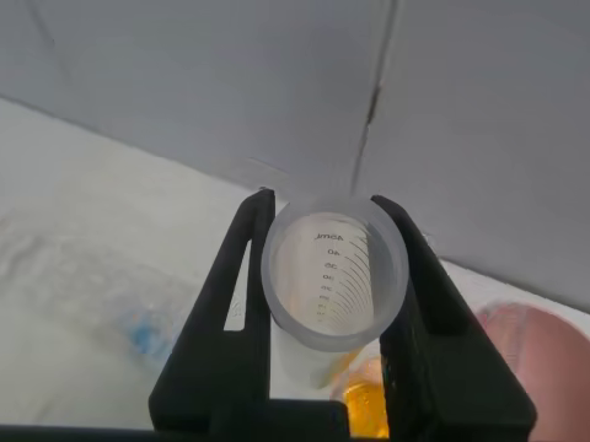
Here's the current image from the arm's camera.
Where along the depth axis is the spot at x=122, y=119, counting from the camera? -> About 0.552m
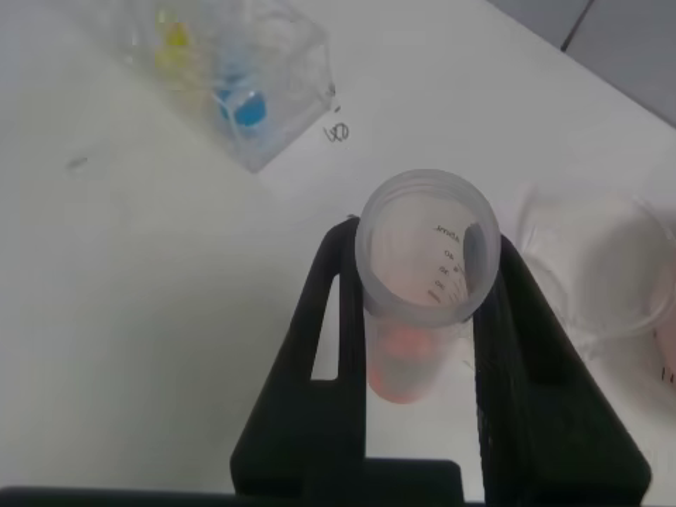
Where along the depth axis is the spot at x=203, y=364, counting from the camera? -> About 0.291m
